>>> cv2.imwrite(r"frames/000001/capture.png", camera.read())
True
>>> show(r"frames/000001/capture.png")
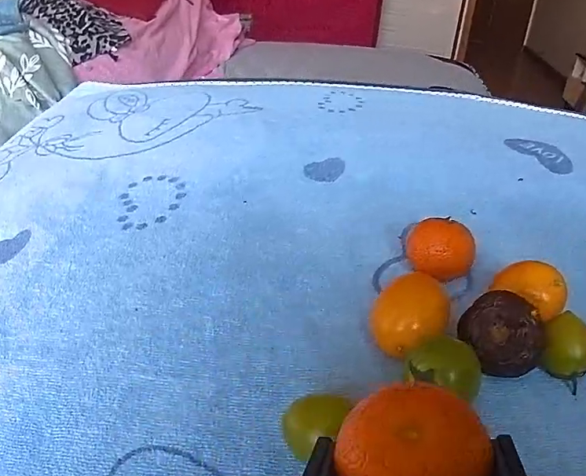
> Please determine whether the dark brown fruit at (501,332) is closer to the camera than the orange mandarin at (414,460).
No
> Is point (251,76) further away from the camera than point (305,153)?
Yes
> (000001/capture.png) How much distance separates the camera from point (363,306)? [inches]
9.7 inches
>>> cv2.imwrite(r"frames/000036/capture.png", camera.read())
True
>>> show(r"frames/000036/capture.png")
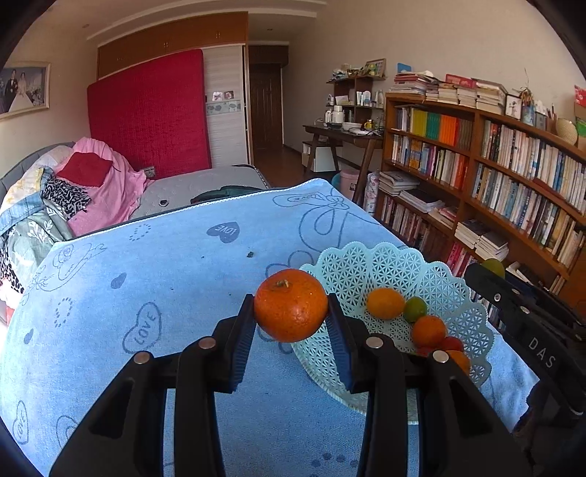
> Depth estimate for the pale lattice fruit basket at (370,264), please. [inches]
10.5 inches
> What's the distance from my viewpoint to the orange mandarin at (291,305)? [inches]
4.0 inches
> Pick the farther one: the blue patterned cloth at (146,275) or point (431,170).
Point (431,170)
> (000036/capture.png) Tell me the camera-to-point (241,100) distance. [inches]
110.7 inches
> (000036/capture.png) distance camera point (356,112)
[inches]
75.5 inches
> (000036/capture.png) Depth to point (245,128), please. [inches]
119.6 inches
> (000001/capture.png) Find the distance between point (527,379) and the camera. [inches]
8.0 inches
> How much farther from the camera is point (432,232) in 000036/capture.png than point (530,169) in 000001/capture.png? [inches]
37.6 inches
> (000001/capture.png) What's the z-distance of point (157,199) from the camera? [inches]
13.0 inches
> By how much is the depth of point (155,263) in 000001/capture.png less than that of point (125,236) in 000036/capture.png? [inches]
5.2 inches
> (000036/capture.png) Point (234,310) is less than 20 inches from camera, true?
Yes
